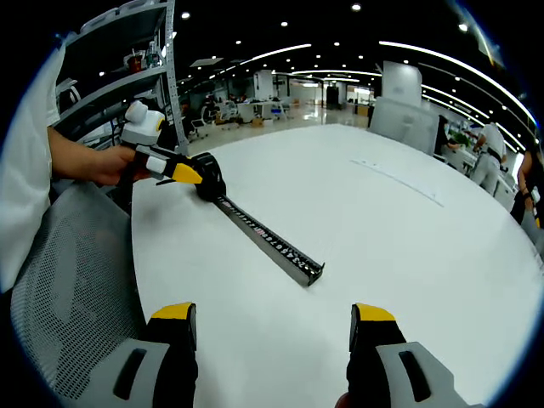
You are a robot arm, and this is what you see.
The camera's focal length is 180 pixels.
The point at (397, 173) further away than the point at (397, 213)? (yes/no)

yes

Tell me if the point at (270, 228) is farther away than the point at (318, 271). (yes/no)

yes

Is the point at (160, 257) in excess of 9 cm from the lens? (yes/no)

yes

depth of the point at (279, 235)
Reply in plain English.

23.8 cm.

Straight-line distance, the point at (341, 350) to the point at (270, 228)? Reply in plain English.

That's roughly 17.9 cm.

